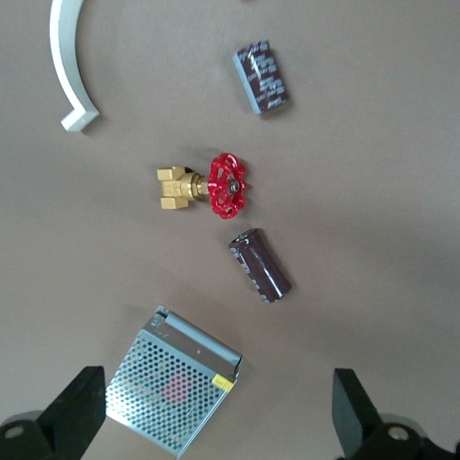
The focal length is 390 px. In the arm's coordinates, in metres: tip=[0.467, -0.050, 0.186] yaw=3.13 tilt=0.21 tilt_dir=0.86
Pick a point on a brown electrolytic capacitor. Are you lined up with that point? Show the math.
Brown electrolytic capacitor: at (247, 248)
Where the gripper would land: (258, 266)
Error right in the picture ≈ -0.009 m
Error up in the picture ≈ 0.015 m
Picture right, in the arm's axes = (cos(yaw), sin(yaw)) = (cos(3.13), sin(3.13)) = (-1.000, 0.012)
Picture up, in the arm's axes = (-sin(yaw), cos(yaw)) = (-0.012, -1.000)
Move = error right × picture right + error up × picture up = -0.009 × (-1.000, 0.012) + 0.015 × (-0.012, -1.000) = (0.009, -0.015) m
Goal = tip + move = (0.467, -0.050) + (0.009, -0.015) = (0.476, -0.065) m
Length of the move = √(0.009² + (-0.015)²) = 0.017 m
Lined up (within 0.02 m)? 0.017 < 0.02, so yes
